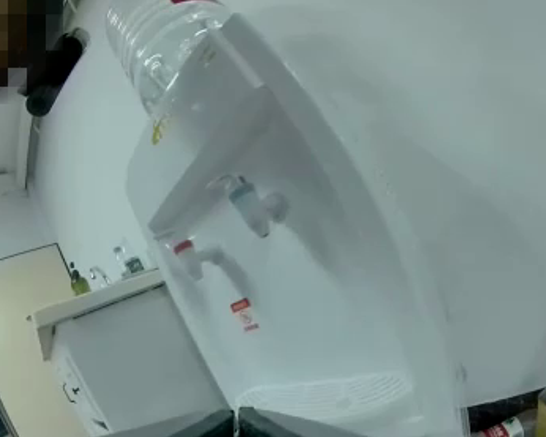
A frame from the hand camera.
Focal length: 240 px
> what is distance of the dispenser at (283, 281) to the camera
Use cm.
25.3 cm
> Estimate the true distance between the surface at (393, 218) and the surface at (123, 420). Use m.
0.782 m
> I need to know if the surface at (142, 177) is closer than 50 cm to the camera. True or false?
True
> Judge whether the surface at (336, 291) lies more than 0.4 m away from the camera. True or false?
False
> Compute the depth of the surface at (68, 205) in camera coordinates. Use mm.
1396 mm
